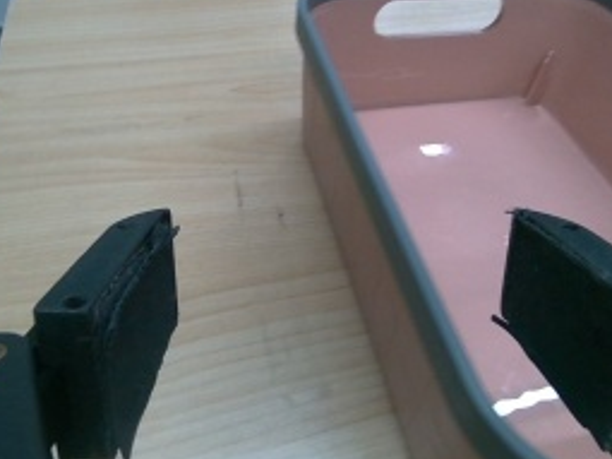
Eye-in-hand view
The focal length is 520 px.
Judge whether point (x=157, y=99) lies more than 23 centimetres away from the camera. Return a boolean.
True

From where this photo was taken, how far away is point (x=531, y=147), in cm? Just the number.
33.6

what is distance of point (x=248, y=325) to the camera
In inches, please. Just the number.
9.5

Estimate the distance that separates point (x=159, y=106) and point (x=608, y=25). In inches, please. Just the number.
10.9

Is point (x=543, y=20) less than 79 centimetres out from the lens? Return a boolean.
True

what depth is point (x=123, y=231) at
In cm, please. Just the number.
8.7

